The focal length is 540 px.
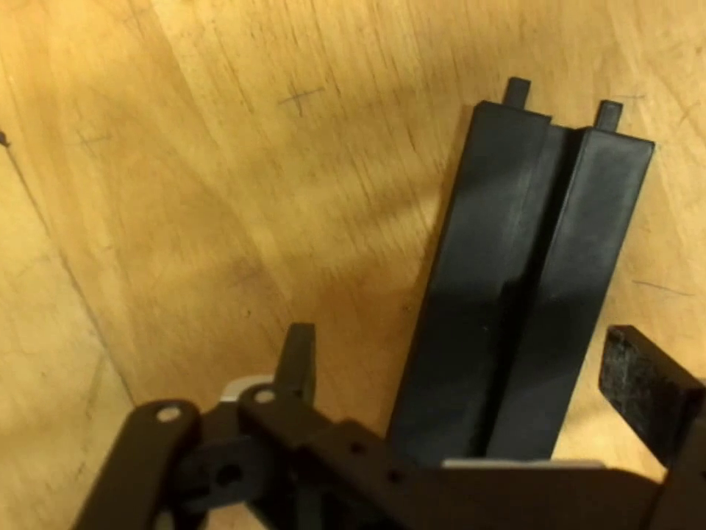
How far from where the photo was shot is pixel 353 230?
0.699 feet

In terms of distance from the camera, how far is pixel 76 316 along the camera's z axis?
0.222 m

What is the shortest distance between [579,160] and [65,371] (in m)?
0.219

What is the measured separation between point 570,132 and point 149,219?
0.163 metres

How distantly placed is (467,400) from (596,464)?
0.369 ft

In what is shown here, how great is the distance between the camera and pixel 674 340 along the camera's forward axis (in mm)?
217

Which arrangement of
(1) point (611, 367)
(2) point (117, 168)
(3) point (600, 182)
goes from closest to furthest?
(1) point (611, 367)
(3) point (600, 182)
(2) point (117, 168)

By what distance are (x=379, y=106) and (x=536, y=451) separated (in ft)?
0.480

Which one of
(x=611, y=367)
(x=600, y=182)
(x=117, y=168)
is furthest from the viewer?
(x=117, y=168)

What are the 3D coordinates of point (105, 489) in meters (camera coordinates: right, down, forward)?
(-0.040, 0.036, 0.087)

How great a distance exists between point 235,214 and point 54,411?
0.115m

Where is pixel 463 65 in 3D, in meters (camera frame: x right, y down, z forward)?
(0.041, -0.075, 0.202)

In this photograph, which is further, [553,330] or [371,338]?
[371,338]

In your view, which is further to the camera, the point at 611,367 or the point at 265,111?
the point at 265,111

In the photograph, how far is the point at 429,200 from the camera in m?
0.210

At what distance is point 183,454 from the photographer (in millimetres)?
100

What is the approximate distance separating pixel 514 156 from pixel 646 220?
6.3 centimetres

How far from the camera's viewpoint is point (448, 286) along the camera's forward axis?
0.660ft

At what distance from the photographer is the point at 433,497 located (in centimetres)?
7.7

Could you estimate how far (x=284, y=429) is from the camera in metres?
0.103

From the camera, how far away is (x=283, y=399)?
0.374 feet

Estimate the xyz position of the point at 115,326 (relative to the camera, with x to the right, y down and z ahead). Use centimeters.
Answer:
(-9.8, 2.5, 22.3)

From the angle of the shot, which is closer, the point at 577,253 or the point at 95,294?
the point at 577,253
